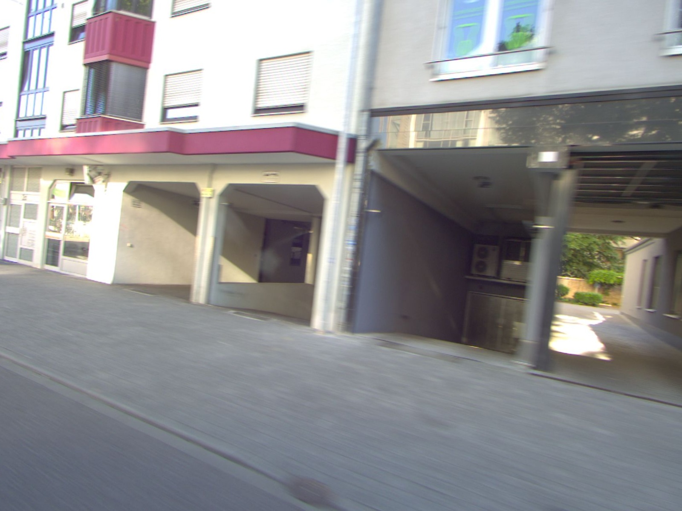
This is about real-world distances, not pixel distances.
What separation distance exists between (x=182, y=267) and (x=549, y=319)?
11279 millimetres

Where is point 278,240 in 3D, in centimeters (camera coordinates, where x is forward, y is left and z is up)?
(2052, 306, 69)

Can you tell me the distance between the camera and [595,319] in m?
19.9

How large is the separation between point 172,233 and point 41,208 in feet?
15.3

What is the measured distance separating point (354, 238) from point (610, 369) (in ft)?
17.8

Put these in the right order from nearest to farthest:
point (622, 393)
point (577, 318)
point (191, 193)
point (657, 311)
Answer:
point (622, 393), point (191, 193), point (657, 311), point (577, 318)

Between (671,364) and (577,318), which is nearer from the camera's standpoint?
(671,364)

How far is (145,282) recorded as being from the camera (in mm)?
12797

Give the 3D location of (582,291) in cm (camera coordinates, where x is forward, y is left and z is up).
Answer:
(4171, -2300, -338)

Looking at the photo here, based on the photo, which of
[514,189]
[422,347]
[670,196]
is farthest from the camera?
[514,189]

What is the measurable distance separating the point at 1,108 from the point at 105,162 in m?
7.57

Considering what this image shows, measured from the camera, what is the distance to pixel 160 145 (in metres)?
9.30

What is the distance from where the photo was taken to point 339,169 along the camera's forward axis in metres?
8.05

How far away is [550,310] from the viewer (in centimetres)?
720

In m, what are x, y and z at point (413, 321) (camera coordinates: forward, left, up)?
(12.20, -2.06, -1.84)

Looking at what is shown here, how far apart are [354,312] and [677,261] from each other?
12545 millimetres

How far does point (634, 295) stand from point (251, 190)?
20.0m

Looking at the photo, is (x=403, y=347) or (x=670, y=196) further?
(x=670, y=196)

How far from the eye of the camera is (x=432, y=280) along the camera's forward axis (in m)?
13.6

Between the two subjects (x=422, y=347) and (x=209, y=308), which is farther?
(x=209, y=308)

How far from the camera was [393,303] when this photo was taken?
1049 centimetres

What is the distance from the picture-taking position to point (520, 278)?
17.2 metres

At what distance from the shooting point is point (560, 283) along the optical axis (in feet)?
23.5
